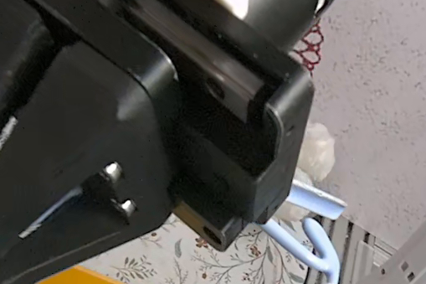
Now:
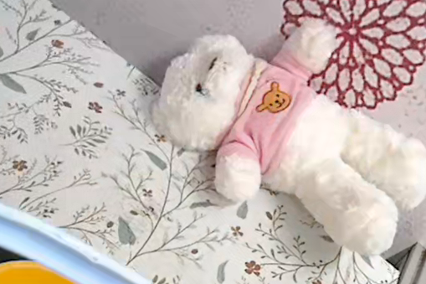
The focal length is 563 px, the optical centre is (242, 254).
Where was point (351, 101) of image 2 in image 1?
hidden
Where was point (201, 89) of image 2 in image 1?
hidden
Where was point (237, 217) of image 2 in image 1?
hidden
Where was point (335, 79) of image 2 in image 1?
hidden
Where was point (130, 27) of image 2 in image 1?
hidden
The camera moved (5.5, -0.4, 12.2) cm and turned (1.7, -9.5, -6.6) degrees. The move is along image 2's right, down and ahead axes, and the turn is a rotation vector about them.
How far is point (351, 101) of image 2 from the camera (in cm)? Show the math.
Same point in image 1: hidden, so can't triangulate
Depth by eye ≈ 65.6 cm
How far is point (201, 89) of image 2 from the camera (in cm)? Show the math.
Same point in image 1: hidden, so can't triangulate
Depth by eye ≈ 61.1 cm
